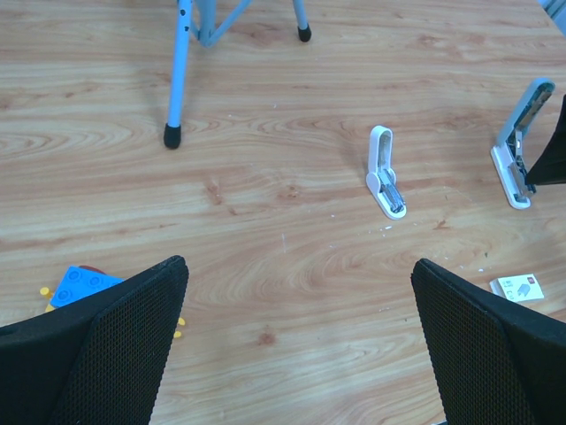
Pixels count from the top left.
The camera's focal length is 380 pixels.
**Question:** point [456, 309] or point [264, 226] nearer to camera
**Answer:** point [456, 309]

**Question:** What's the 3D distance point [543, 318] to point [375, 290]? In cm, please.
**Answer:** 33.8 cm

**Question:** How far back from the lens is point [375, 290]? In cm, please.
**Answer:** 41.4 cm

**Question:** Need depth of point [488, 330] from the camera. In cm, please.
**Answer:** 8.7 cm

